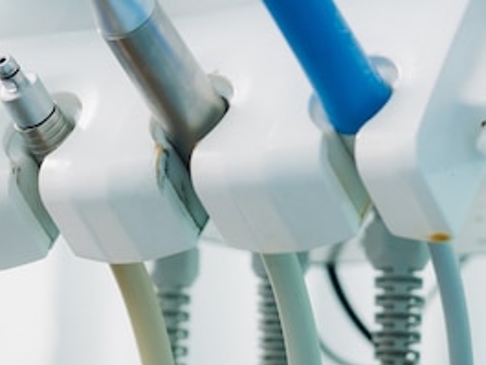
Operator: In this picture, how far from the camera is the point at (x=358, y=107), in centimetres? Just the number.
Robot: 57.1
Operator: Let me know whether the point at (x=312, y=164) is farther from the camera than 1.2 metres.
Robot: no
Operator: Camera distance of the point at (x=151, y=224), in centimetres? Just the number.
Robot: 60.4
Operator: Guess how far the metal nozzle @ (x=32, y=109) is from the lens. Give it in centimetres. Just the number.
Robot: 62.6
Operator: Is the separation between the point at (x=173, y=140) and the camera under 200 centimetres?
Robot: yes
